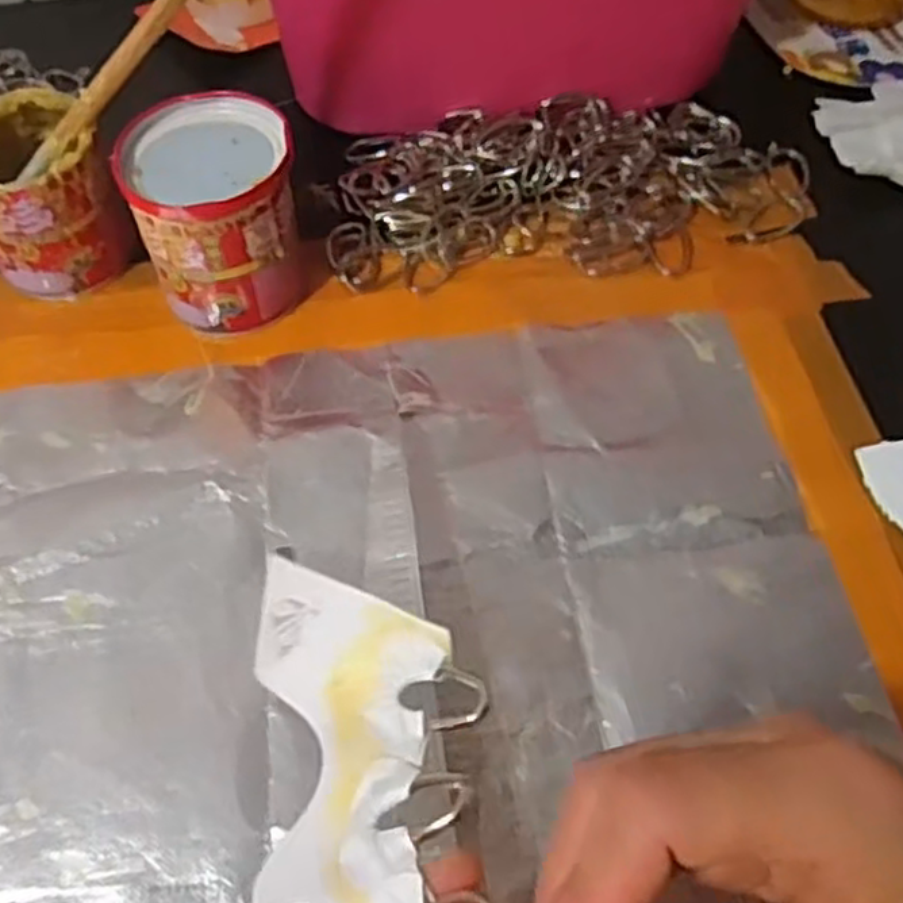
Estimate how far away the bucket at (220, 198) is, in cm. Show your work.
Opposite edges: (209, 92), (209, 334)
True size ≈ 10.2 cm
Apparent size = 334 - 92 = 242 px
Focal length ≈ 940 px
Depth = focal length · true size / apparent size = 940 · 10.2 / 242 = 39.6 cm
